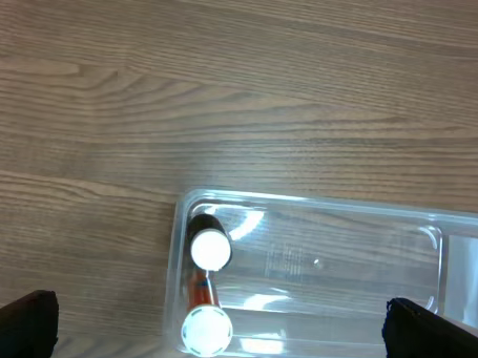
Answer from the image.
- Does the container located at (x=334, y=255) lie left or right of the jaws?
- Right
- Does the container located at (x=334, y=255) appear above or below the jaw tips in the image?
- Above
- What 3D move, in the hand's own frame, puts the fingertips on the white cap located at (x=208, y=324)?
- Left 0.2in, then down 2.8in, then forward 2.3in
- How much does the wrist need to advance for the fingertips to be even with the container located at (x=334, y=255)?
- About 9.4in
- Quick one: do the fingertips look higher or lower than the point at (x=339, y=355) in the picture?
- Higher
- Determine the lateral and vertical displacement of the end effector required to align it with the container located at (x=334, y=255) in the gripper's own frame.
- Right 5.0in, then down 6.3in
